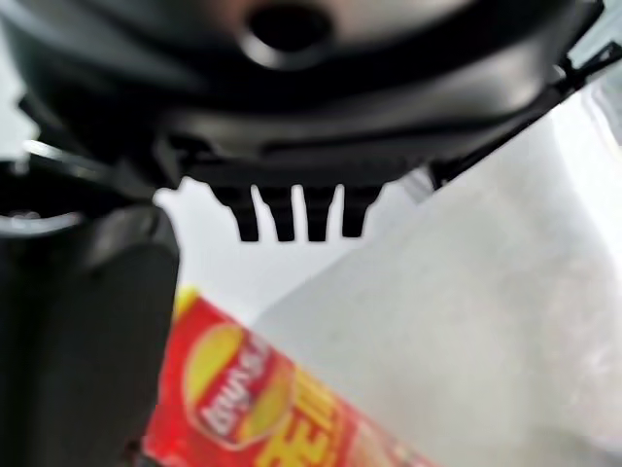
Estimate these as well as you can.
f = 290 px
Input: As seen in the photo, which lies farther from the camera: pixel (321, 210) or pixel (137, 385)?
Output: It would be pixel (321, 210).
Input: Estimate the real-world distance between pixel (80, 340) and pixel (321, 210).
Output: I get 9.0 cm.
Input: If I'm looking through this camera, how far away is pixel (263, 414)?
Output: 13.6 cm from the camera.
